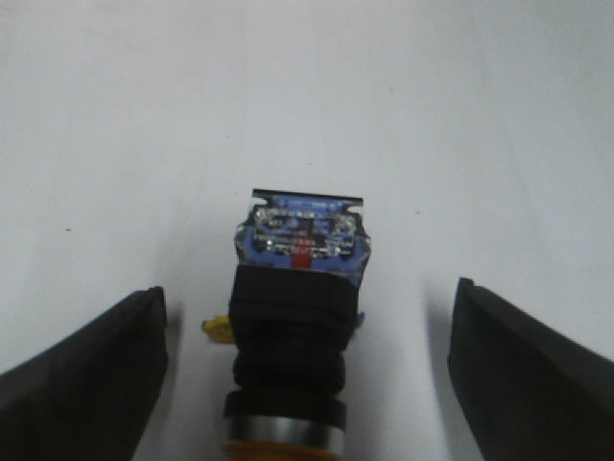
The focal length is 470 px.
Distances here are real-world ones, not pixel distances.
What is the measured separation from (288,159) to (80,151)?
0.262 feet

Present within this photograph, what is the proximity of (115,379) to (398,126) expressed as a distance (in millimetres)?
138

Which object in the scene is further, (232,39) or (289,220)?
(232,39)

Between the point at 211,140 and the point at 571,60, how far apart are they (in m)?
0.156

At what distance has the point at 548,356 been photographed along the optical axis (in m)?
0.077

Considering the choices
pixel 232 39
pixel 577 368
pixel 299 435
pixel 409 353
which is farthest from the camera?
pixel 232 39

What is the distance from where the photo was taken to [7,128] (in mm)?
187

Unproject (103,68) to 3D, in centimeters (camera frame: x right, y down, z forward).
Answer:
(-8.7, -6.0, 20.2)

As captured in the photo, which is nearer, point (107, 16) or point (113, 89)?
point (113, 89)

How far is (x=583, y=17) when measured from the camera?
216 millimetres

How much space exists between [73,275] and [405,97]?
141mm

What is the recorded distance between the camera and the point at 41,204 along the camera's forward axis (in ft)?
0.559

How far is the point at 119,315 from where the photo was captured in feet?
0.312

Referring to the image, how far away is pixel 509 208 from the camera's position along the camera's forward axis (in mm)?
169

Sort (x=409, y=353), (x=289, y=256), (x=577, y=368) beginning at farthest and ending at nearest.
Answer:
1. (x=409, y=353)
2. (x=289, y=256)
3. (x=577, y=368)

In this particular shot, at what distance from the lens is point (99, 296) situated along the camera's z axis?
15.4cm

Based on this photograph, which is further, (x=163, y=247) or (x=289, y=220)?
(x=163, y=247)

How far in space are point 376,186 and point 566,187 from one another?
0.069m

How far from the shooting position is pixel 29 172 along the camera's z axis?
0.580ft

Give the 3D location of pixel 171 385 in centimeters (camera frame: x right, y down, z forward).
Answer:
(-4.1, 5.2, 14.1)

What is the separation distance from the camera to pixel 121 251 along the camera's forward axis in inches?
6.36

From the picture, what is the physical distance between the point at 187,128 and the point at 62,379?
130 mm

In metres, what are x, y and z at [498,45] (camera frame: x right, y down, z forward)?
(0.083, -0.072, 0.207)
